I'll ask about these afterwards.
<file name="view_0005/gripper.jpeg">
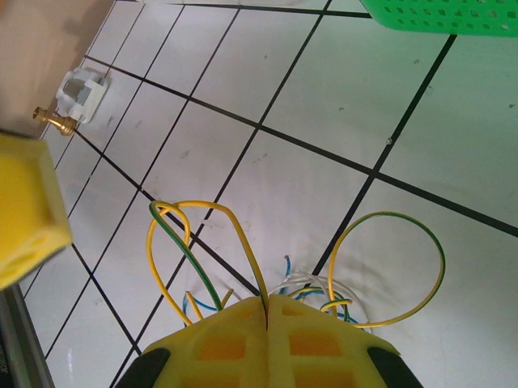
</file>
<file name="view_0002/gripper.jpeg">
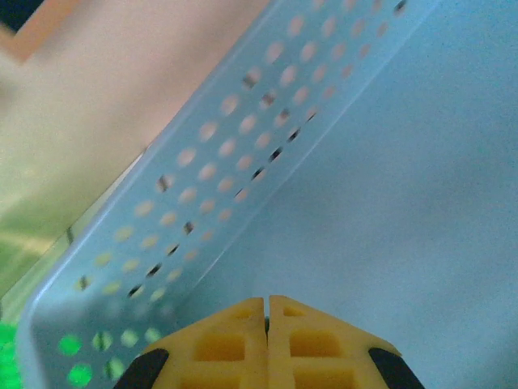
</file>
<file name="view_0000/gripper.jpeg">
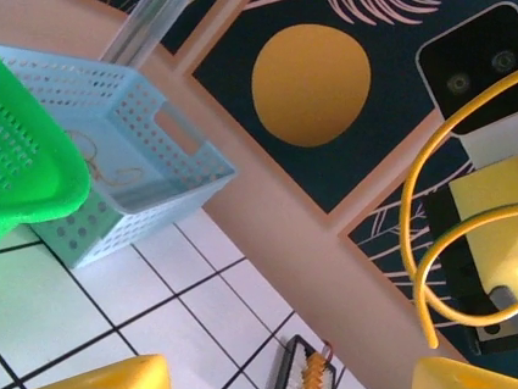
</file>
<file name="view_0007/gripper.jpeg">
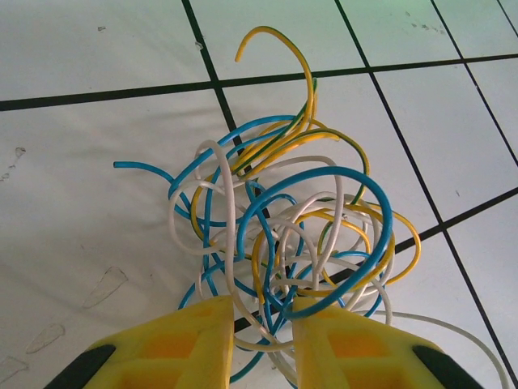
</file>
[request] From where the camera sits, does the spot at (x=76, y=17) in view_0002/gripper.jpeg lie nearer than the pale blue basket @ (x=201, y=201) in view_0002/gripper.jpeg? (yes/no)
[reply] No
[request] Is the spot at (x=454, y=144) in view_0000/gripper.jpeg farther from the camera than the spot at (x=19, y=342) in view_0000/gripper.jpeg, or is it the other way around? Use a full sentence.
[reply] Of the spot at (x=454, y=144) in view_0000/gripper.jpeg and the spot at (x=19, y=342) in view_0000/gripper.jpeg, the camera is farther from the spot at (x=454, y=144) in view_0000/gripper.jpeg.
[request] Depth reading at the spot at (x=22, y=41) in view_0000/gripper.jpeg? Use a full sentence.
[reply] The range from the camera to the spot at (x=22, y=41) in view_0000/gripper.jpeg is 25.3 inches.
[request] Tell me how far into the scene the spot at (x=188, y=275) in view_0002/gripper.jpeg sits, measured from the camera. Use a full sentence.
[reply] The distance from the camera to the spot at (x=188, y=275) in view_0002/gripper.jpeg is 7.0 inches.
